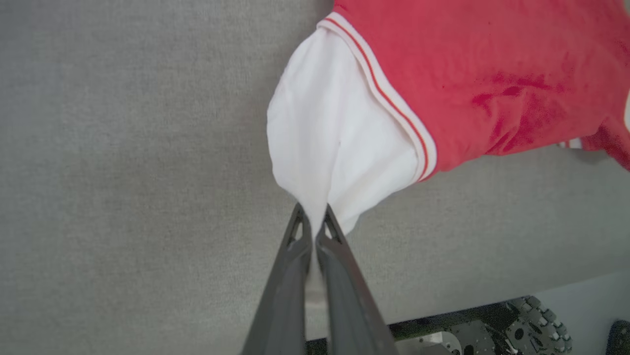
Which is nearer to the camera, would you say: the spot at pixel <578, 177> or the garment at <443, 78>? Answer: garment at <443, 78>
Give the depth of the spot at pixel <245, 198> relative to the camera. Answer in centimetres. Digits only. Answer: 19.9
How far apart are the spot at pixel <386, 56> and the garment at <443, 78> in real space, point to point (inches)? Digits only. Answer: 2.1
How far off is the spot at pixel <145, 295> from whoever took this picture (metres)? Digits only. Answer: 0.188
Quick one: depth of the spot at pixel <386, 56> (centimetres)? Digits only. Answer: 18.3
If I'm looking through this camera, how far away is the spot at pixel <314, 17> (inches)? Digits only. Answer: 7.8
